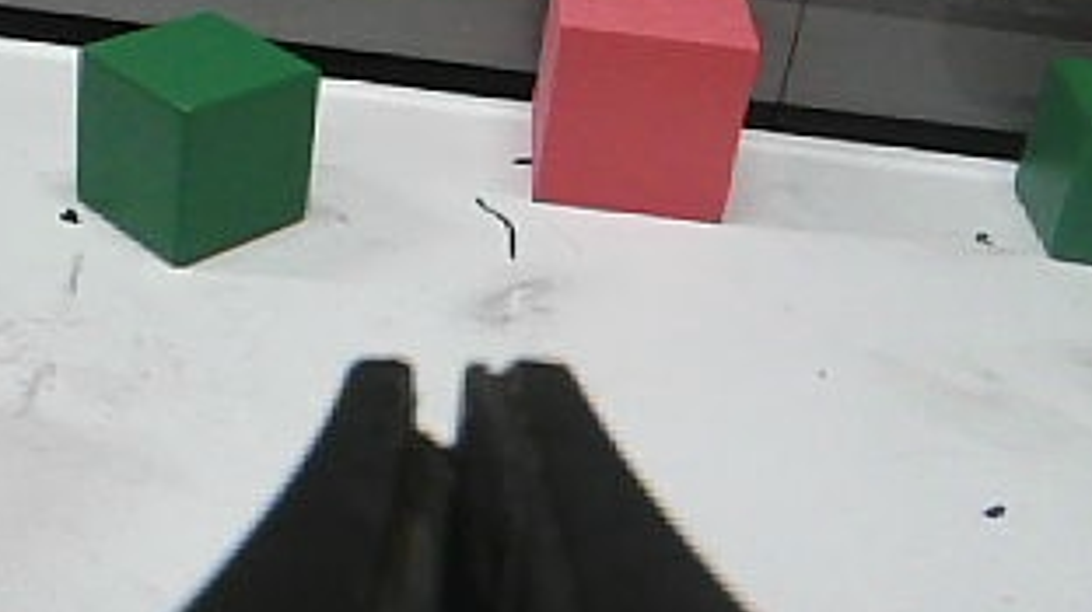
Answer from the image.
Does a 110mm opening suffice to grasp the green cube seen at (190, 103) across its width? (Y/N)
Y
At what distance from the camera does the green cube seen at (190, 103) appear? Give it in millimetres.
449mm.
